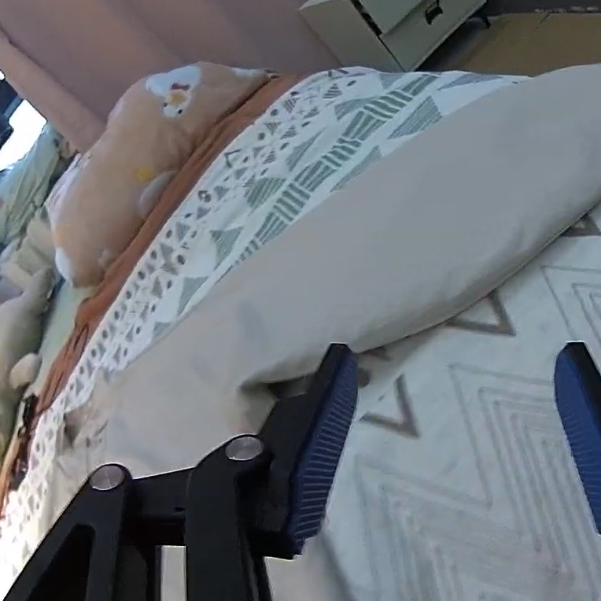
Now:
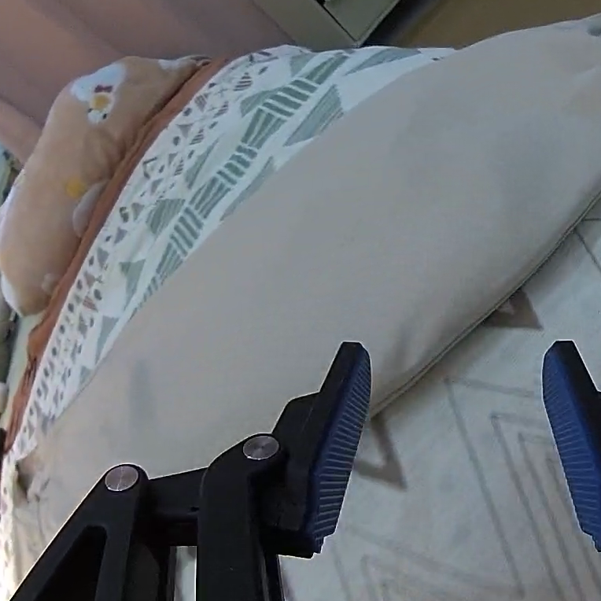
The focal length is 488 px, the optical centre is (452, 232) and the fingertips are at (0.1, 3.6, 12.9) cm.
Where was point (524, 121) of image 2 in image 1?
[586, 121]
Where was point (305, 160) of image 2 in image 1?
[410, 151]
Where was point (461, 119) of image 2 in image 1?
[542, 121]
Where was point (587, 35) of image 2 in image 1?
out of view
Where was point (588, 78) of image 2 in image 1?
out of view
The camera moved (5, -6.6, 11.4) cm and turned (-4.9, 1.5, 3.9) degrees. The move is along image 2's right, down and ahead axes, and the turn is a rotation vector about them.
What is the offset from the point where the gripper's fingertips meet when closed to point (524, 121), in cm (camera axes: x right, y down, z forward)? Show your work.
Same point in image 1: (586, 121)
Lens distortion: too large to triangulate
Estimated depth ≈ 22.3 cm
Right of the camera ≈ 3.4 cm
Down from the camera ≈ -5.2 cm
Offset = (right, down, depth) − fingertips = (3.4, -5.2, 22.3) − (0.1, 3.6, 12.9) = (3.3, -8.8, 9.4) cm
Is that point where the fingertips would close? no
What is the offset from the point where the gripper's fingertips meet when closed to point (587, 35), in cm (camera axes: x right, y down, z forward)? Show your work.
Same point in image 1: out of view, so can't triangulate
Estimated depth ≈ 22.6 cm
Right of the camera ≈ 6.8 cm
Down from the camera ≈ -10.0 cm
Offset = (right, down, depth) − fingertips = (6.8, -10.0, 22.6) − (0.1, 3.6, 12.9) = (6.7, -13.6, 9.7) cm
Is that point where the fingertips would close? no
